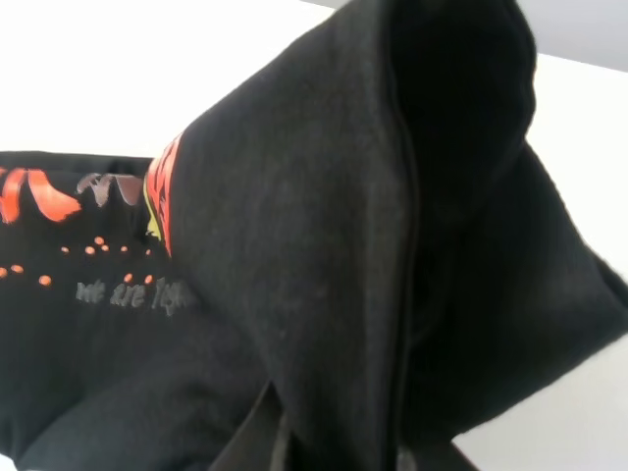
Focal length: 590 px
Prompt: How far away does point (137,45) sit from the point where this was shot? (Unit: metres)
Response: 0.370

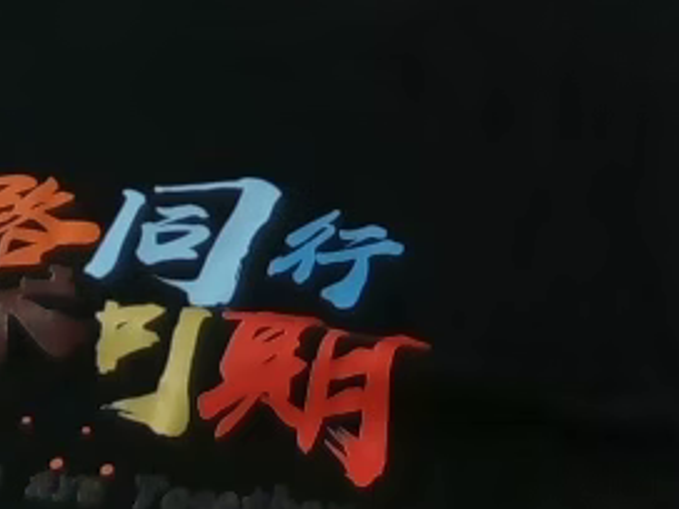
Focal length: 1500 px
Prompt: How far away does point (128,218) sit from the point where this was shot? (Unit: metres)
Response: 0.538

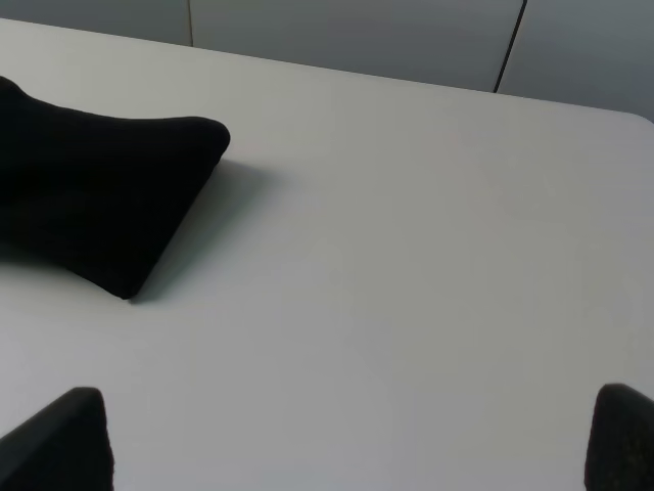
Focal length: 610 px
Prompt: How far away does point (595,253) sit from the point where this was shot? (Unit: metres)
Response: 0.507

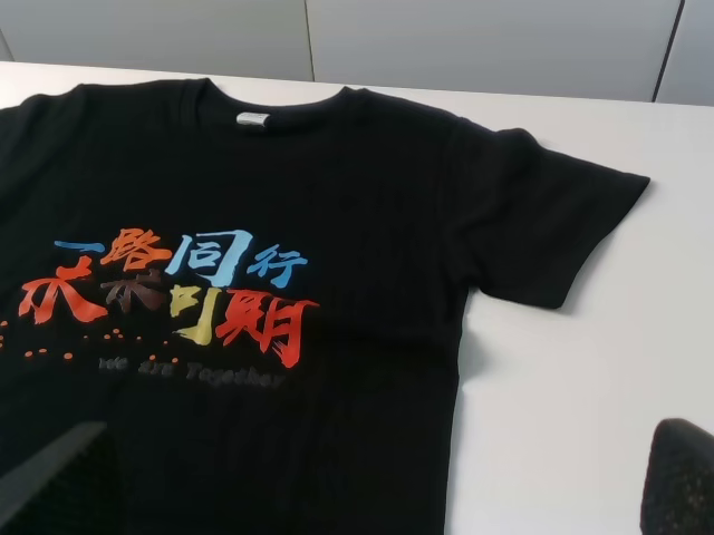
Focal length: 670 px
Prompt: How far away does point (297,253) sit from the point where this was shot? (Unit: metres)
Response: 0.515

